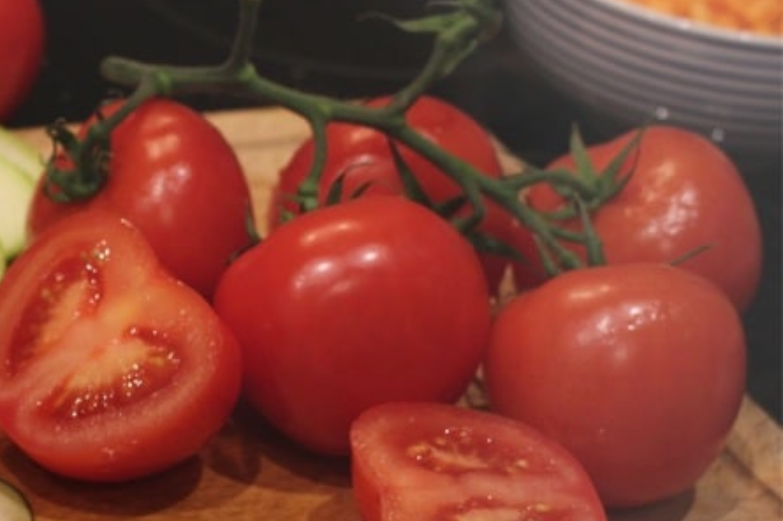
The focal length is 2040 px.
Question: How far does the camera sit from the green tomato vine seen at column 391, row 122?
(a) 849 mm
(b) 572 mm
(c) 385 mm
(d) 1259 mm
Answer: (b)

Question: How far does the camera sit from the red tomato seen at column 356, row 315?
(a) 527 mm
(b) 1928 mm
(c) 1008 mm
Answer: (a)

Question: How far does the camera sit from the halved tomato seen at column 102, row 354?
(a) 523 mm
(b) 1053 mm
(c) 2122 mm
Answer: (a)

